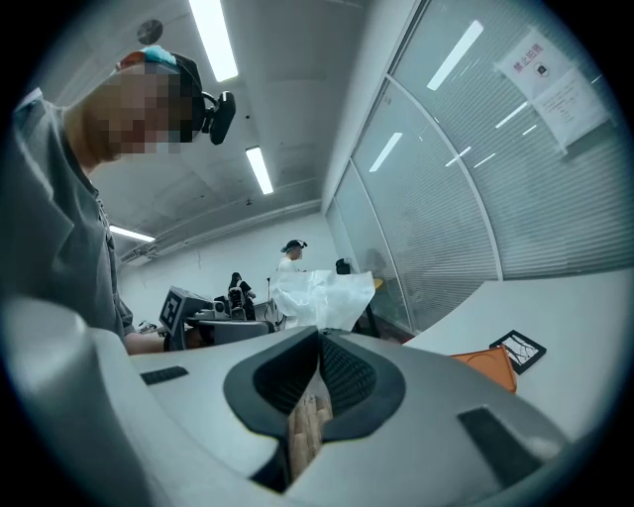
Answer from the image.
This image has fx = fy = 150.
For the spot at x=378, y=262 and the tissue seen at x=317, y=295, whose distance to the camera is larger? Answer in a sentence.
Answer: The spot at x=378, y=262 is the more distant one.
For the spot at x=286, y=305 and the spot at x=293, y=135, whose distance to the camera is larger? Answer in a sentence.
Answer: The spot at x=293, y=135 is the more distant one.
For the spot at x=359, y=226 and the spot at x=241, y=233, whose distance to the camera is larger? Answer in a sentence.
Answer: The spot at x=241, y=233 is the more distant one.
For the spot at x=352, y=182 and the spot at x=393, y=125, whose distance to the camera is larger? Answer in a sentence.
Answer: The spot at x=352, y=182 is the more distant one.
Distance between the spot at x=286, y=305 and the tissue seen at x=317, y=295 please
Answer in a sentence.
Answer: That's roughly 0.03 m.
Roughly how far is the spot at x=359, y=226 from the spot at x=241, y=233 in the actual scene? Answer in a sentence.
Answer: The distance is about 3.13 m.
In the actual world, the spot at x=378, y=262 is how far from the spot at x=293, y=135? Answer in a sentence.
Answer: The distance is about 2.71 m.
